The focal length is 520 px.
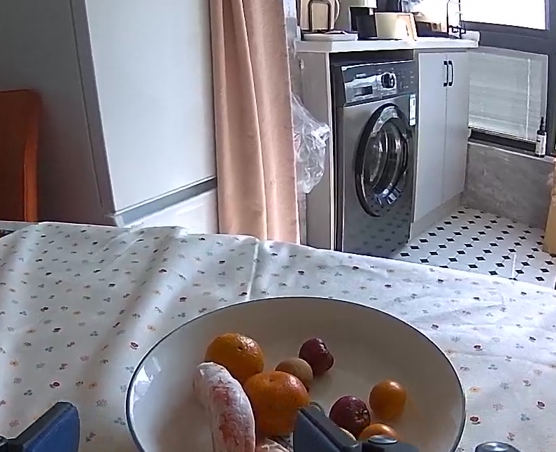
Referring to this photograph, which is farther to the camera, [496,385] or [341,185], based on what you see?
[341,185]

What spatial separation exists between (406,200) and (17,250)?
185.9 cm

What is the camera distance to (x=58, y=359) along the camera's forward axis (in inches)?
15.38

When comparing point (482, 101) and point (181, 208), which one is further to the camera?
point (482, 101)

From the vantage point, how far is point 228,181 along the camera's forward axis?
4.515ft

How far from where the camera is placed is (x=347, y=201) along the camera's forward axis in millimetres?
1871

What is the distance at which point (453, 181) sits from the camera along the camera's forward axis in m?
2.640

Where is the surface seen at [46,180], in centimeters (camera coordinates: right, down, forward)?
(-58.7, -12.7, 124.7)

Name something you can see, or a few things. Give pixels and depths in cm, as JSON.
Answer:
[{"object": "peeled segments", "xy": [225, 422], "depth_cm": 26.8}]

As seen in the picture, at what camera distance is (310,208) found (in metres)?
1.753

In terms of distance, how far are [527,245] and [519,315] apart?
2.135m

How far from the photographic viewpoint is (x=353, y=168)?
1.854m

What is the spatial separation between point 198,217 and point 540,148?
2006 millimetres

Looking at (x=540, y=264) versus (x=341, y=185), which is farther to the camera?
(x=540, y=264)

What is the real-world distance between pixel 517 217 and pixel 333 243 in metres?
1.354

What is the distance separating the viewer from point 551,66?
2371mm

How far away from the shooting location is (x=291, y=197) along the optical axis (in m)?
1.501

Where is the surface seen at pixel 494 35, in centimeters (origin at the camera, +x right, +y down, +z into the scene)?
(119.4, -103.7, 252.5)
